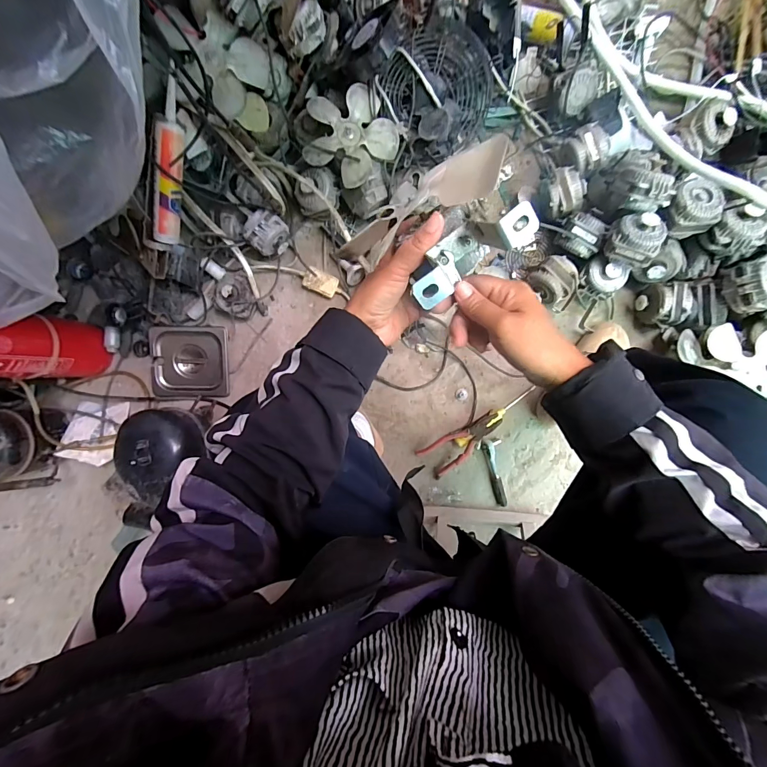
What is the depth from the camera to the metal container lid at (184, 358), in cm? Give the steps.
Edges: (151, 363), (228, 363)
Physical size across the view ~ 17.4 cm
Apparent size = 228 - 151 = 77 px
Focal length ~ 370 px
Distance from the camera = focal length * physical size / apparent size = 370 * 17.4 / 77 = 83.6 cm
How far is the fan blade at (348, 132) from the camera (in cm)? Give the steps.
Edges: (352, 85), (352, 189)
Physical size across the view ~ 20.3 cm
Apparent size = 189 - 85 = 104 px
Distance from the camera = focal length * physical size / apparent size = 370 * 20.3 / 104 = 72.2 cm
